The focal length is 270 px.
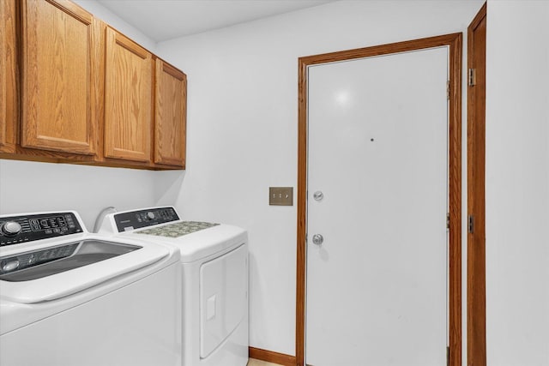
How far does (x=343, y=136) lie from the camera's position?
1.80 meters

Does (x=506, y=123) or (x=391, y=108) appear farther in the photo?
(x=391, y=108)

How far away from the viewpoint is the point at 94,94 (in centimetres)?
146

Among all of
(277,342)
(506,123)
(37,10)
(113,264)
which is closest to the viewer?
(506,123)

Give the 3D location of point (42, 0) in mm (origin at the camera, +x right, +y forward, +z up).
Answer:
(-1055, 1231, 831)

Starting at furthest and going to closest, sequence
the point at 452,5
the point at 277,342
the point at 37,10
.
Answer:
the point at 277,342 → the point at 452,5 → the point at 37,10

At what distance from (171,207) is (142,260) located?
1140 millimetres

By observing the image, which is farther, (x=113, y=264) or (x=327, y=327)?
(x=327, y=327)

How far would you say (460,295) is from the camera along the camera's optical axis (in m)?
1.56

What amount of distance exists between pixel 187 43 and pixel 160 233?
5.27 ft

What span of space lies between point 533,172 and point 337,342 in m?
1.57

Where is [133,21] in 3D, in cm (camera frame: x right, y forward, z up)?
(-108, 207, 124)

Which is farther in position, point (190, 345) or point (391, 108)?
point (391, 108)

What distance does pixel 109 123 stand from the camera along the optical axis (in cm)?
155

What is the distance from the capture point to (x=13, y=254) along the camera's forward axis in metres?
1.09

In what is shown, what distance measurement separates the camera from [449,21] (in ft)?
5.26

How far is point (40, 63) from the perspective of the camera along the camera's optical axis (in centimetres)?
122

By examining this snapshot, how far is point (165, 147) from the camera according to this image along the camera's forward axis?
2004mm

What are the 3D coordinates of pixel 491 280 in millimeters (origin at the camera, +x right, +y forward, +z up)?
(747, 931, -336)

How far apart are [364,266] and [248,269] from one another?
2.74 feet

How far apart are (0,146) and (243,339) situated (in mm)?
1698

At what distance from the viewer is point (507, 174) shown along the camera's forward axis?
818 millimetres

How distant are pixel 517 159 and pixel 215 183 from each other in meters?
1.81
